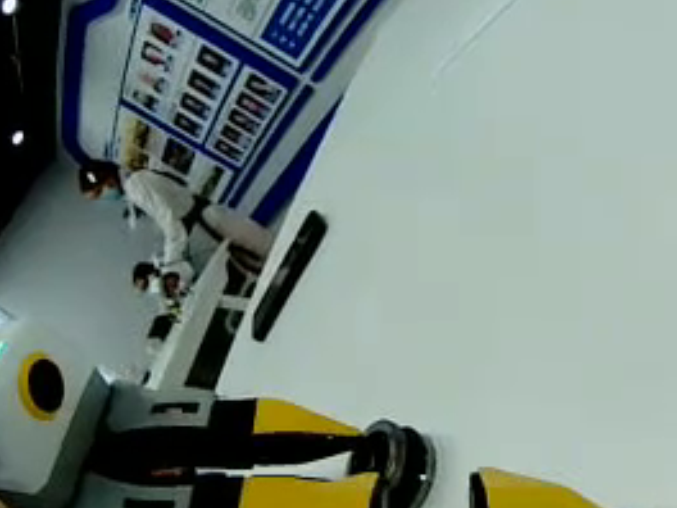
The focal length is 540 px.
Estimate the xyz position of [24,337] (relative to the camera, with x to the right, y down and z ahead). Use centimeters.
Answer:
(-13.8, 3.7, 20.7)

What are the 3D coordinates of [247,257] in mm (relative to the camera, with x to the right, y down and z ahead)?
(-392, 19, 2310)

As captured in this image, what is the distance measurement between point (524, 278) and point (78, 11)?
11.668 ft

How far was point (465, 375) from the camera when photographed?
0.216 m

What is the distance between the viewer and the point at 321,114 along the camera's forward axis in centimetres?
308.6

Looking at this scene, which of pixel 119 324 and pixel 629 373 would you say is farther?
pixel 119 324

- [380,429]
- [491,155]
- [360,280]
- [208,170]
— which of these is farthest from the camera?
[208,170]

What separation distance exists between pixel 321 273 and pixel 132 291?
4027 mm

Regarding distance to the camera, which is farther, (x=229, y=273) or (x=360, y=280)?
(x=229, y=273)

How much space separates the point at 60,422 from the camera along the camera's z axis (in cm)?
20.6

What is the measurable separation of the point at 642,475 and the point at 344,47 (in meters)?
2.767

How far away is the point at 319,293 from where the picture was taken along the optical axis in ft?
1.601

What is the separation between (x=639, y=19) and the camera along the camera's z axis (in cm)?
21.4

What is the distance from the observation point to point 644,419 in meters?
0.124

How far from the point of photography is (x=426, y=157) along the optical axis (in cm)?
40.1

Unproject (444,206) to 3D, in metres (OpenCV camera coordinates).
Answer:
(0.064, -0.029, 0.323)

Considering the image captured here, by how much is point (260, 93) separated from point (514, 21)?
9.379ft

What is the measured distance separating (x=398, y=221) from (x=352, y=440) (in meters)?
0.197

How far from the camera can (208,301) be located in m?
2.101

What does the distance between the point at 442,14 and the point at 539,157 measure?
47.2 centimetres

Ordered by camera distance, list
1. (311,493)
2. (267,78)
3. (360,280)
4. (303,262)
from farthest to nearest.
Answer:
(267,78) → (303,262) → (360,280) → (311,493)

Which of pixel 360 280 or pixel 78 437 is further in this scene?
pixel 360 280

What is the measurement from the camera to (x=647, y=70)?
191 mm
